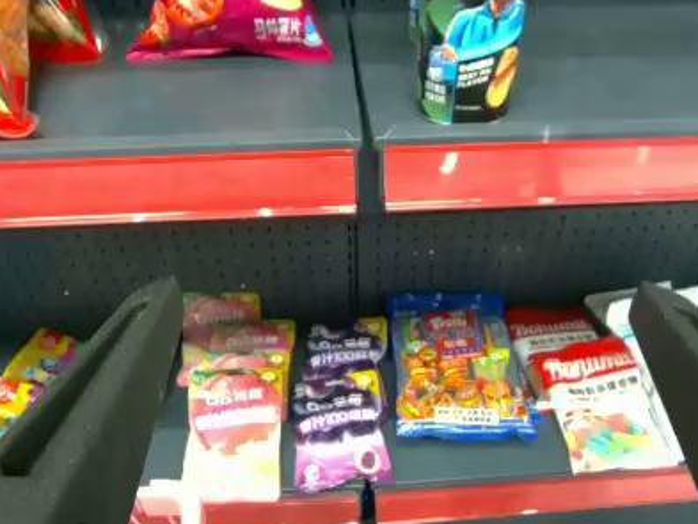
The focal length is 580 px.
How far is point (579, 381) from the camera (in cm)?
68.7
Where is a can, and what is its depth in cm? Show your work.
Location: (467, 31)
Endpoints: (418, 60), (517, 60)
Apparent size = 517 - 418 = 99 px
Actual size ≈ 6.1 cm
Depth = focal length · actual size / apparent size = 580 · 6.1 / 99 = 35.7 cm
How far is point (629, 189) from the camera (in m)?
0.358
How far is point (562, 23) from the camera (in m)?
0.523
